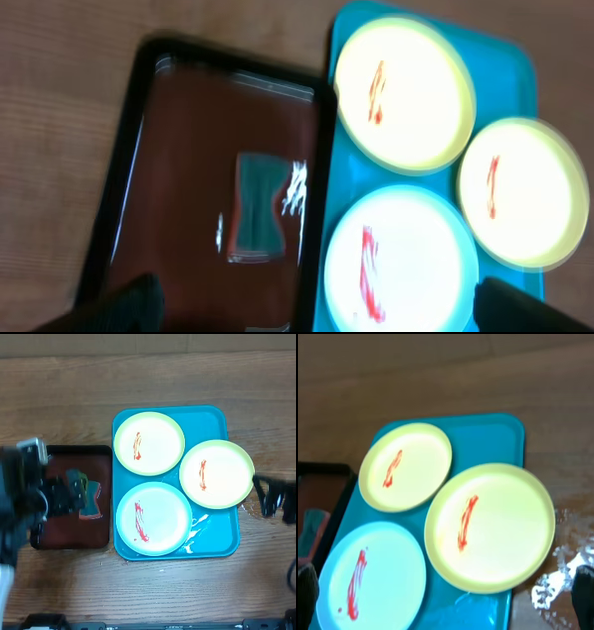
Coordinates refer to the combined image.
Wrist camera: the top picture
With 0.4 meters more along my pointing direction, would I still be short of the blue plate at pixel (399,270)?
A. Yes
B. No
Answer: B. No
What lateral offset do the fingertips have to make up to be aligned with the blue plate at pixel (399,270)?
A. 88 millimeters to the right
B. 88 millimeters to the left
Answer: A. 88 millimeters to the right
